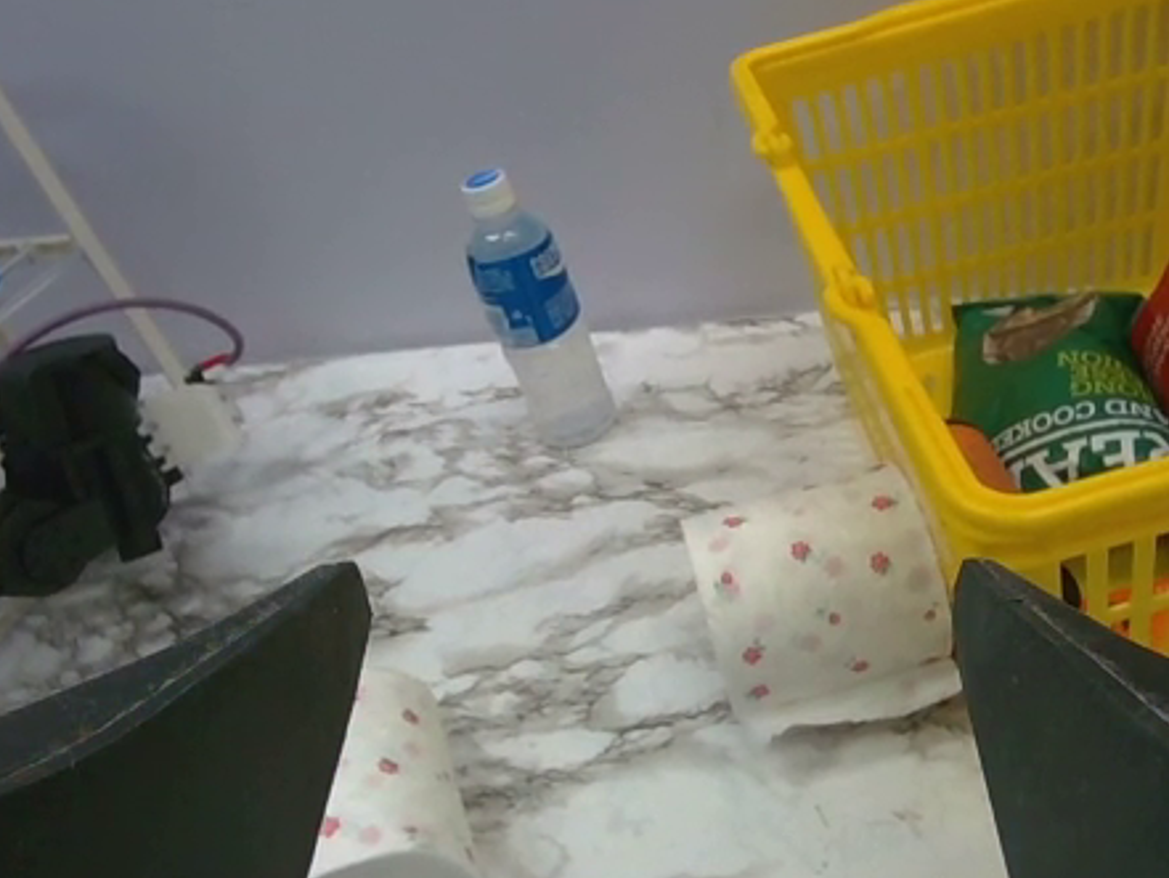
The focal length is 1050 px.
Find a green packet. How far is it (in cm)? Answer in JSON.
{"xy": [1048, 380], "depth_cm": 59.6}
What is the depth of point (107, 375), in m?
0.645
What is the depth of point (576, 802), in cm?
54.8
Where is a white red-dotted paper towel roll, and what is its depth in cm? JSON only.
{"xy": [820, 579], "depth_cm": 50.1}
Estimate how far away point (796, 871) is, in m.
0.491
